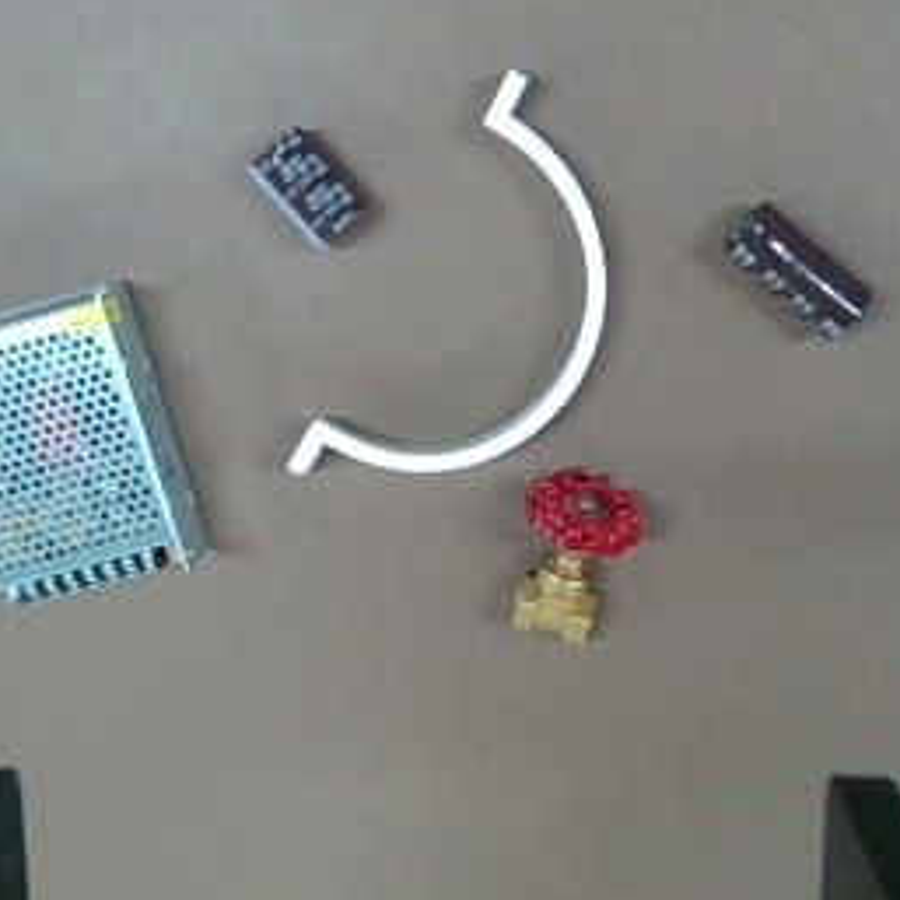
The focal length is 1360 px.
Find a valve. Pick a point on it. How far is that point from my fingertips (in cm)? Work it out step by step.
Where the fingertips would meet: at (423, 850), depth ≈ 16.4 cm
Valve: at (586, 516), depth ≈ 58.7 cm
Forward = object depth − fingertip depth = 58.7 − 16.4 = 42.3 cm
Right of the fingertips ≈ 4.4 cm
Down from the fingertips ≈ 1.5 cm
Distance = √(forward² + right² + down²) = √(42.3² + 4.4² + 1.5²) = 42.6 cm
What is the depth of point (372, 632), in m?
0.632
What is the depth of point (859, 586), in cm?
61.9
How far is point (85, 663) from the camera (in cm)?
64.1
